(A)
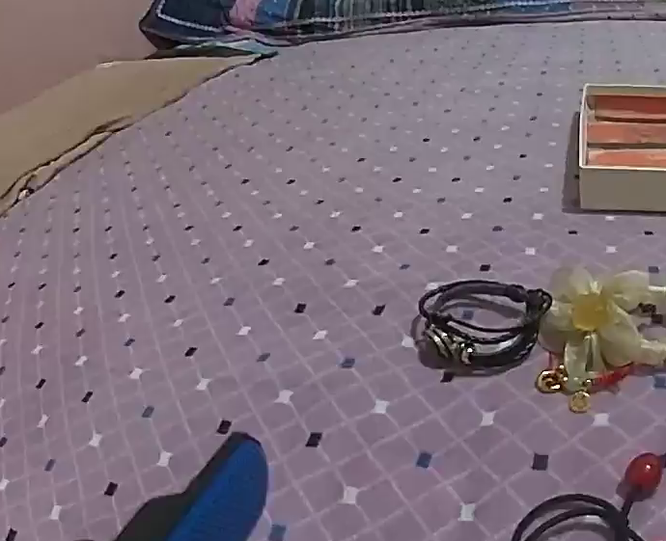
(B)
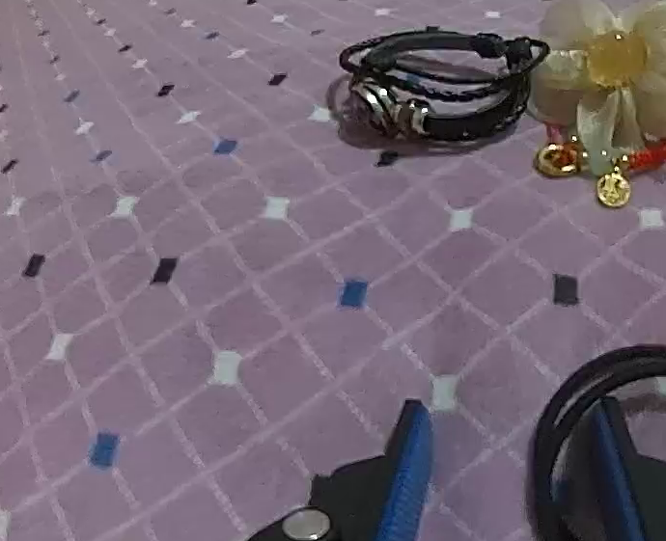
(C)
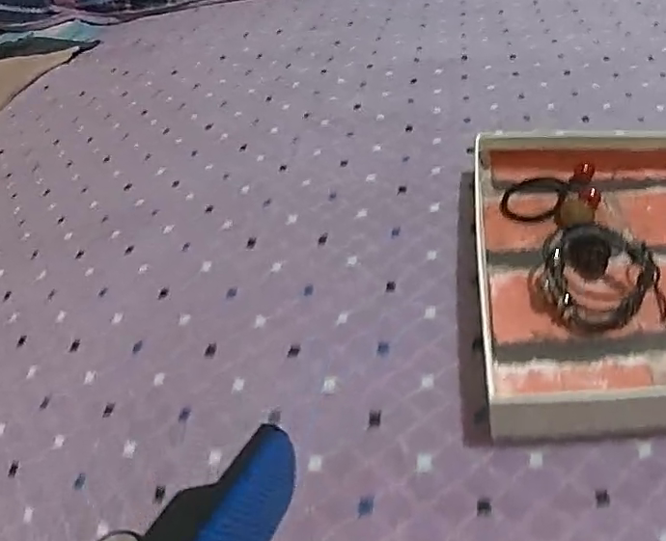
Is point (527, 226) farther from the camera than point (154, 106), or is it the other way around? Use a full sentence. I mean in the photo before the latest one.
Between point (527, 226) and point (154, 106), the one lying at greater depth is point (154, 106).
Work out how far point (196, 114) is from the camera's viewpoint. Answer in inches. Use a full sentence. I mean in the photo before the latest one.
The picture puts point (196, 114) at a depth of 8.5 inches.
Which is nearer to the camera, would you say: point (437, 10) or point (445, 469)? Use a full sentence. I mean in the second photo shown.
Point (437, 10) and point (445, 469) differ in depth, and the closer of them is point (445, 469).
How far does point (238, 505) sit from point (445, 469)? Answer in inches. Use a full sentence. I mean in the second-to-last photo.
The Euclidean distance from point (445, 469) to point (238, 505) measures 1.8 inches.
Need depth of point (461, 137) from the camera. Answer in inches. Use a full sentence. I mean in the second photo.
The distance between the lens and point (461, 137) is 6.9 inches.
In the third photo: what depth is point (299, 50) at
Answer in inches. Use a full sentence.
Seen from the camera, point (299, 50) lies at a depth of 28.9 inches.
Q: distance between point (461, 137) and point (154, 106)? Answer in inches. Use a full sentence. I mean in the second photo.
Point (461, 137) and point (154, 106) are 5.0 inches apart.
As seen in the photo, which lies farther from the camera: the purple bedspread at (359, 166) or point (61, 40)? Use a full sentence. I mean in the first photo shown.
Of the purple bedspread at (359, 166) and point (61, 40), the one with the larger depth is point (61, 40).
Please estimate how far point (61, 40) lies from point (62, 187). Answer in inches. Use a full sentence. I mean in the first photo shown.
The vector from point (61, 40) to point (62, 187) has a length of 28.4 inches.
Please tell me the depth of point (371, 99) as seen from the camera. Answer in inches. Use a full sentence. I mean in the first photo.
Point (371, 99) sits 31.4 inches from the camera.
